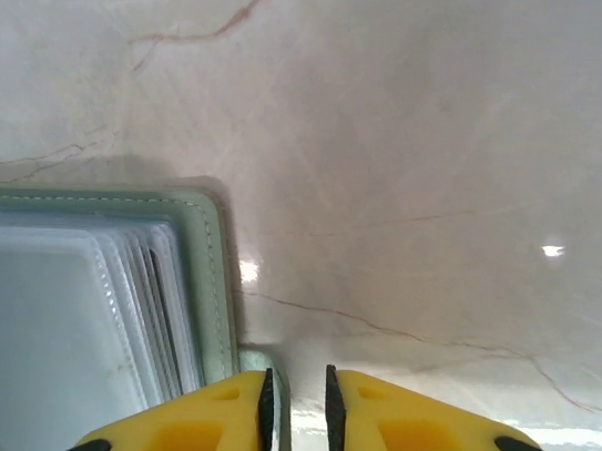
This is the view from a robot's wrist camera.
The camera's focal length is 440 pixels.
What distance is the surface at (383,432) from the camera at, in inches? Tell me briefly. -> 2.7 inches, roughly.
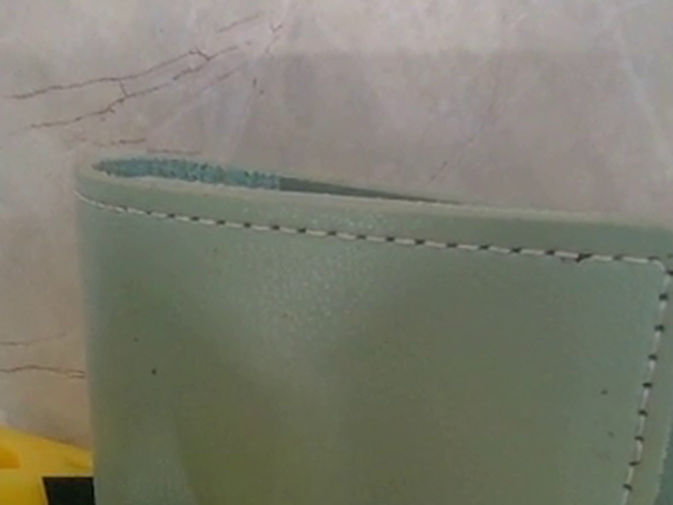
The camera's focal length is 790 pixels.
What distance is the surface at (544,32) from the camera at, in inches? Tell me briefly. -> 3.5 inches, roughly.
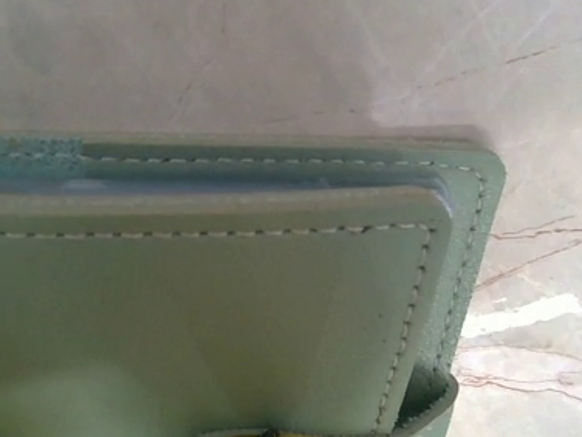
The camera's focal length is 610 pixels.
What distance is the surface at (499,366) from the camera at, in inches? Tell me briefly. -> 4.5 inches, roughly.
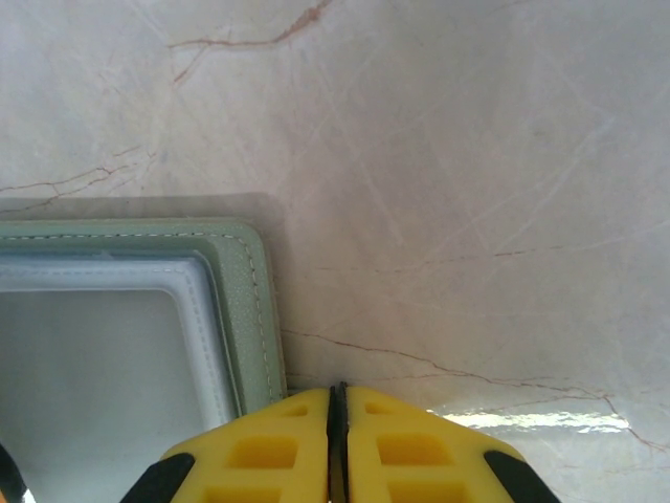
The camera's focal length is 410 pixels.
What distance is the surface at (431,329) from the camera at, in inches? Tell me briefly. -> 3.2 inches, roughly.
